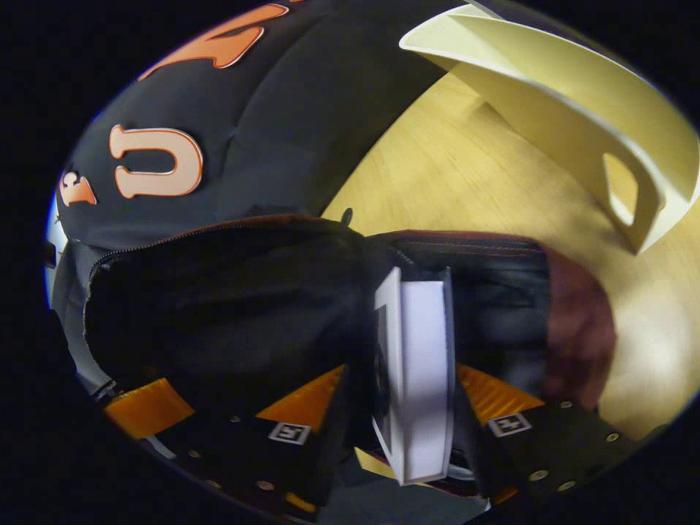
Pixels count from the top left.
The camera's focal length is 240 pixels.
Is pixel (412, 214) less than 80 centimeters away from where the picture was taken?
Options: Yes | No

Yes

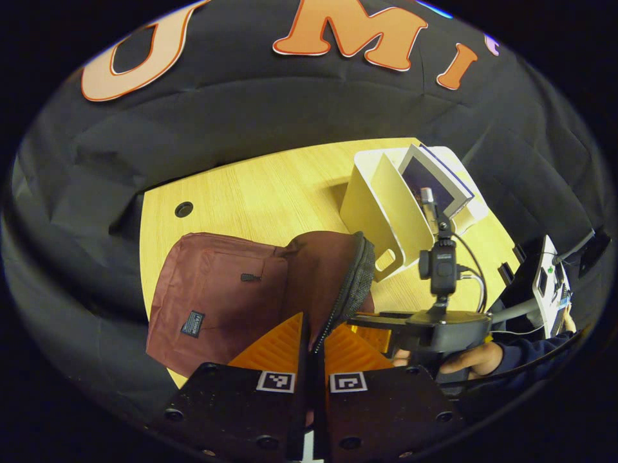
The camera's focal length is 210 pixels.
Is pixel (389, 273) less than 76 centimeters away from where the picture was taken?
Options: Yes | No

Yes

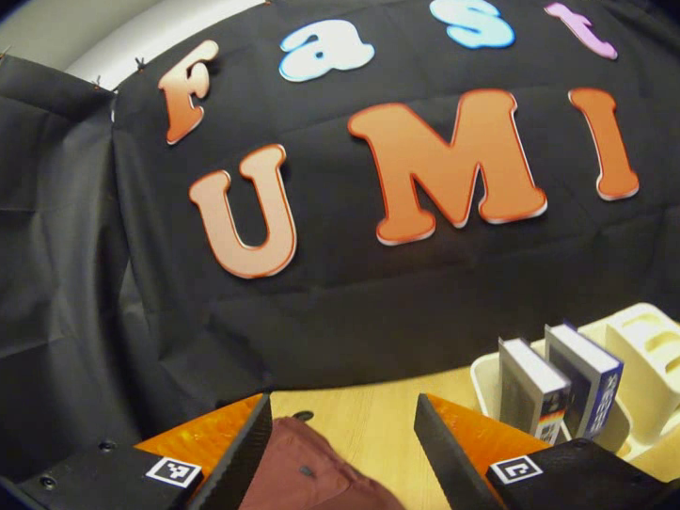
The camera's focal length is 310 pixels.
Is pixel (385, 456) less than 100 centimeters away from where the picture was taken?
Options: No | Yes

Yes

